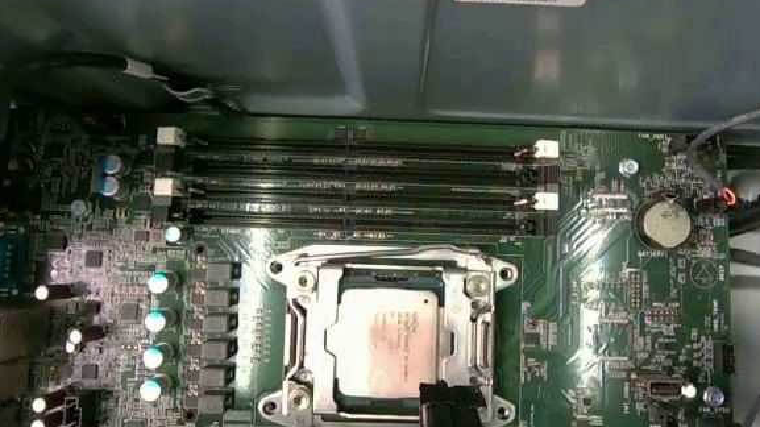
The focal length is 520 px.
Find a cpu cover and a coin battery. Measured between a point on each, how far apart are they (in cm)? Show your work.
Cpu cover: at (310, 336), depth ≈ 20.5 cm
Coin battery: at (663, 226), depth ≈ 21.4 cm
Difference in the image plane ≈ 15.0 cm
Depth difference = 21.4 - 20.5 = 0.9 cm
Straight-line distance = √(difference in the image plane² + depth difference²) = √(15.0² + 0.9²) = 15.0 cm
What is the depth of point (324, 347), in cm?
20.4
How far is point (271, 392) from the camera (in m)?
0.208
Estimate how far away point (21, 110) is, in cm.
21.5
